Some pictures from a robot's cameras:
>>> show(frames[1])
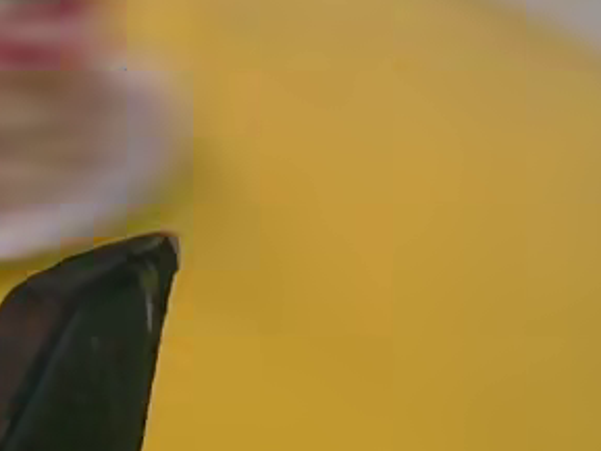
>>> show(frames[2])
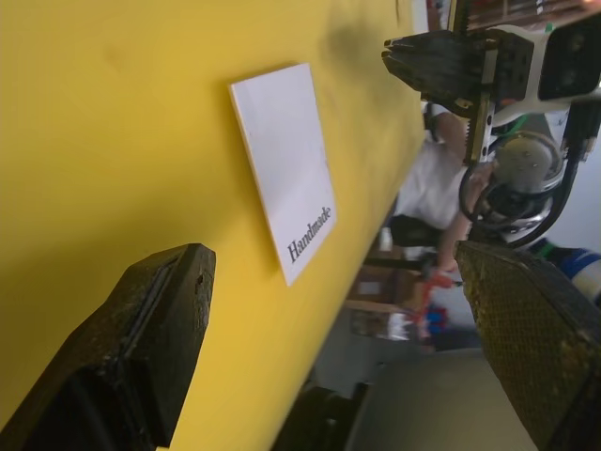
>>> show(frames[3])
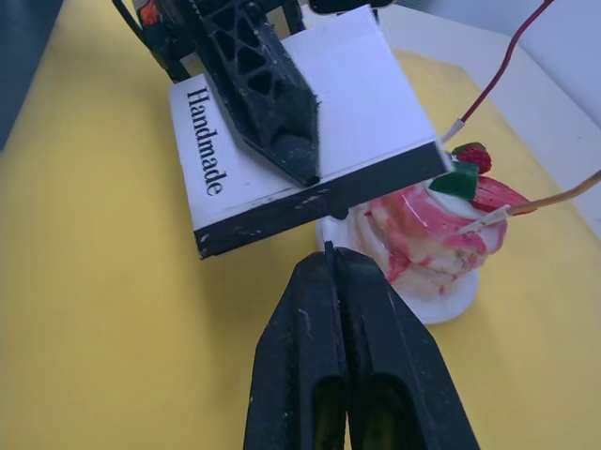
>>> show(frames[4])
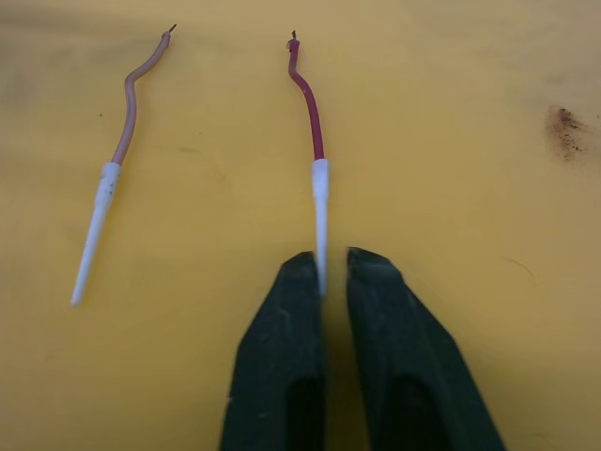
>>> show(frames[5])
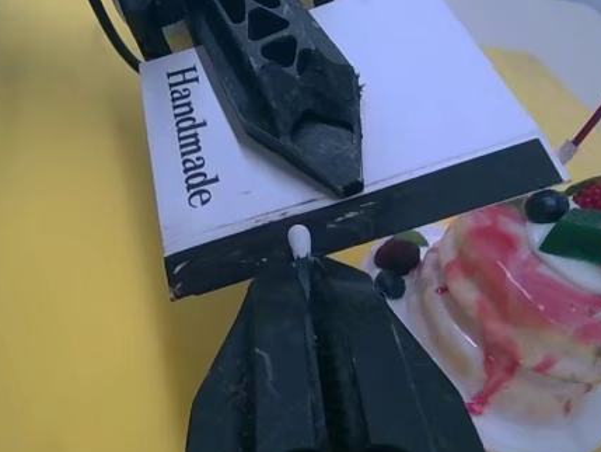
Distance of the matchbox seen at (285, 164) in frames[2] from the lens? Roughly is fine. 0.17 m
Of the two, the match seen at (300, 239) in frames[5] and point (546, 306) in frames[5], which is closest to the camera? The match seen at (300, 239) in frames[5]
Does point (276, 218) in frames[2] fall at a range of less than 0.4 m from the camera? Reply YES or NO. YES
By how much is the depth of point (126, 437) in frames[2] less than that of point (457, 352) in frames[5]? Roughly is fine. 0.16 m
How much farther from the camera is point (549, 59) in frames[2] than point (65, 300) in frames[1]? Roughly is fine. 0.13 m
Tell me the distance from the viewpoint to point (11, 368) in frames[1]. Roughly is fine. 0.07 m
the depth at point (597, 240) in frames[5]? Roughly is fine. 0.19 m
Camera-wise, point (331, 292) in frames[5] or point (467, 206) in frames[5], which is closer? Point (331, 292) in frames[5]
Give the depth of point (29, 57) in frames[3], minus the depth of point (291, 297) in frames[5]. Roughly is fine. 0.16 m
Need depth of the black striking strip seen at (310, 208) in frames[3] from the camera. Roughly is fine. 0.12 m
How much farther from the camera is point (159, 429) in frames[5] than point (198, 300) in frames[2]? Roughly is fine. 0.09 m
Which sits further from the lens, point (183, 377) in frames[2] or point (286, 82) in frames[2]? Point (286, 82) in frames[2]
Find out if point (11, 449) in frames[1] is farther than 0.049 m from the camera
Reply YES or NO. YES
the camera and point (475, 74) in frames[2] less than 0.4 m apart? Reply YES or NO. YES
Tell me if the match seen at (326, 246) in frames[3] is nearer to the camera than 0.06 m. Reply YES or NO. NO
